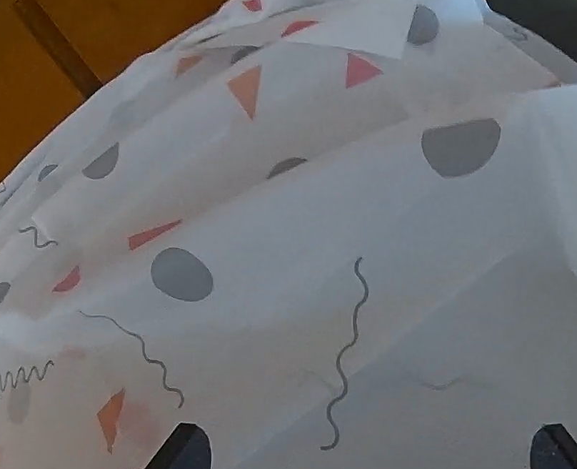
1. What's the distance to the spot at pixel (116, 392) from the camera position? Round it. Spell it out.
twenty-one centimetres
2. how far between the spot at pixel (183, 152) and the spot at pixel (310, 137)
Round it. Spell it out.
eight centimetres
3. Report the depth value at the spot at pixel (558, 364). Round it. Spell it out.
fourteen centimetres
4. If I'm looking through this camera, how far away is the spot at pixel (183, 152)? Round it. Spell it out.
twenty-seven centimetres
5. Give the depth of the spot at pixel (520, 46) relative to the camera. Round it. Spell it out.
twenty-four centimetres
